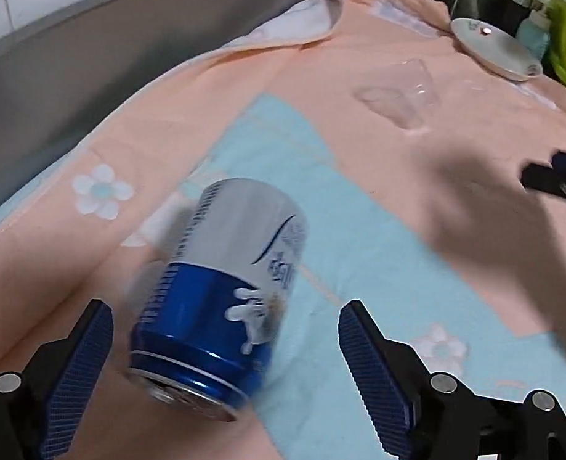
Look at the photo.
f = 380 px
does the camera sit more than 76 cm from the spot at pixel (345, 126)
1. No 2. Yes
1.
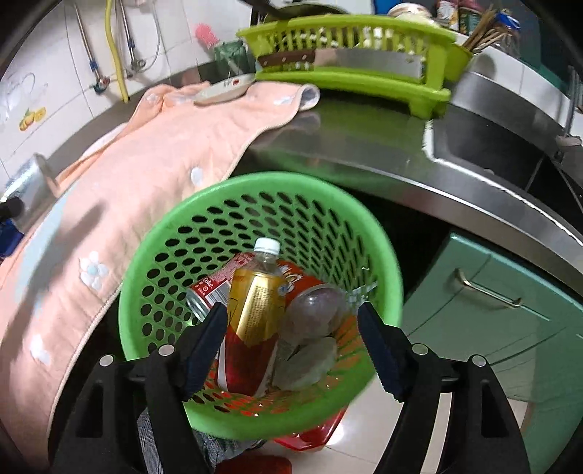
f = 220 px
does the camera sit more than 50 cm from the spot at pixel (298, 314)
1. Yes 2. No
2.
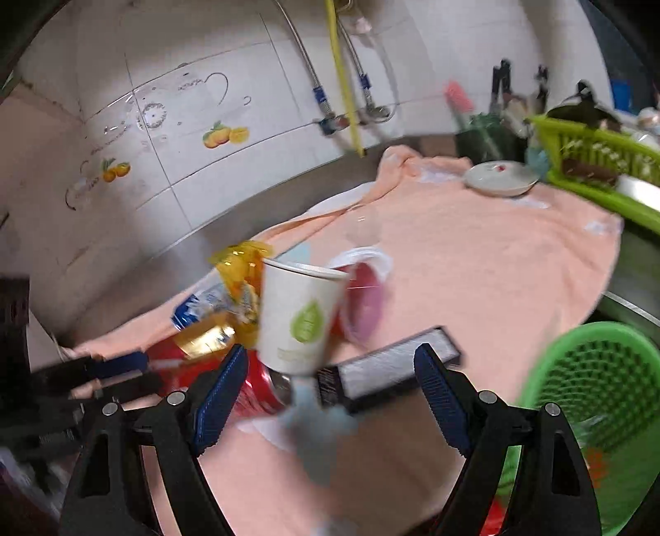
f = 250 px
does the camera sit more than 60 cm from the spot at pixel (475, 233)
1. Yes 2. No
2.
